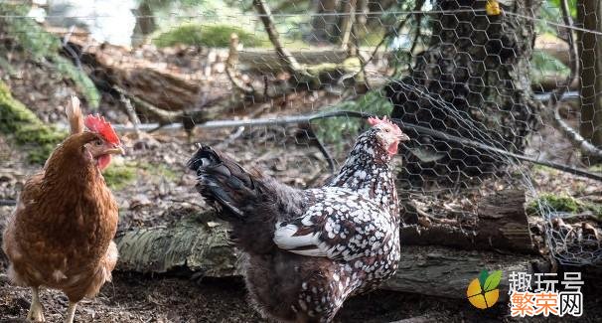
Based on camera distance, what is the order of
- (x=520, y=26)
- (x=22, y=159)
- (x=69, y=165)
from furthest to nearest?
(x=22, y=159)
(x=520, y=26)
(x=69, y=165)

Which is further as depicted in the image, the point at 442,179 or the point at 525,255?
the point at 442,179

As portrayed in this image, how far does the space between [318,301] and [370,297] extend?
924 millimetres

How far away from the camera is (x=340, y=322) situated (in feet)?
12.4

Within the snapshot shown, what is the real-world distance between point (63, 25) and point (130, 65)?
4.21ft

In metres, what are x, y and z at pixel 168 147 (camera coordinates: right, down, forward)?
(-1.19, -0.12, 5.96)

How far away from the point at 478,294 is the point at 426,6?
6.56 ft

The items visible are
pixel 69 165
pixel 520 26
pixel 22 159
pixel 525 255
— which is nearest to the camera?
pixel 69 165

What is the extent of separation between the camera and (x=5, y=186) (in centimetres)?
481

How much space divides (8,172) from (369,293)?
9.64 feet

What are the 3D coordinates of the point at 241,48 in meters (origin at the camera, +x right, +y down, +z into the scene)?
(-0.59, -1.13, 6.63)

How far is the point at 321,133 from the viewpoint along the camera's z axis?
5.33 meters

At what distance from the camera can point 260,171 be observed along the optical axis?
3.16 metres

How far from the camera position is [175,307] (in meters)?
3.75

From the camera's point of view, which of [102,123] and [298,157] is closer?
[102,123]

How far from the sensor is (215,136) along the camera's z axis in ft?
20.9

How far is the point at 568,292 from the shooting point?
3553 mm

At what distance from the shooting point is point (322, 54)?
225 inches

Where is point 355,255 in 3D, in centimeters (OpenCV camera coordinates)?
(25, 44, 312)

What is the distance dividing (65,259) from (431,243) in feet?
6.47

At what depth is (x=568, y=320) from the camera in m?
3.53

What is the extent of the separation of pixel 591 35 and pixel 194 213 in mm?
2773

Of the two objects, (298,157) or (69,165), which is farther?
(298,157)
